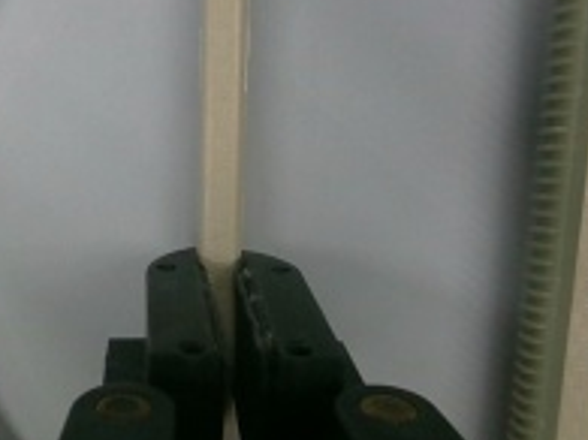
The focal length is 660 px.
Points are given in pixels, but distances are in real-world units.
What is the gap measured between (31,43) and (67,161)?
0.065 ft

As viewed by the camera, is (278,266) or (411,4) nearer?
(278,266)

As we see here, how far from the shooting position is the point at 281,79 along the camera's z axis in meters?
0.109

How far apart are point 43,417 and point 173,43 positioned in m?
0.068

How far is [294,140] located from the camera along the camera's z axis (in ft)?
0.362

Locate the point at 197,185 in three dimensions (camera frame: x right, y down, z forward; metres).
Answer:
(-0.016, -0.006, 0.107)

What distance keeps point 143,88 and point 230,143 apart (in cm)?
2.2

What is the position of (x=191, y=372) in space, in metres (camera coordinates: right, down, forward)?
(-0.011, 0.017, 0.070)

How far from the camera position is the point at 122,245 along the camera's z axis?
108mm

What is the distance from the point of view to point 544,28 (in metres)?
0.114

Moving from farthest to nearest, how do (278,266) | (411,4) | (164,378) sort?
(411,4) → (278,266) → (164,378)

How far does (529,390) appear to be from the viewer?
0.101 m

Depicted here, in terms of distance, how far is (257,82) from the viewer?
0.356 feet

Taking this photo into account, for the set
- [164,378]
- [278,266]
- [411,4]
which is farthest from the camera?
[411,4]

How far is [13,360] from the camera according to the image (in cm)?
10.7

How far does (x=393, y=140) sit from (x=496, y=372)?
4.3 centimetres

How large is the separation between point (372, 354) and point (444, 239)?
0.023m

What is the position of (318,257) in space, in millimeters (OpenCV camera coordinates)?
(4, 6, 113)

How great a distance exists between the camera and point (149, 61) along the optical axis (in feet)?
0.346

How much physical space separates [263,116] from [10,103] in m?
0.042

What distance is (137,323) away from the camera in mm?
110

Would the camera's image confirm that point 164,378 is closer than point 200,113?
Yes
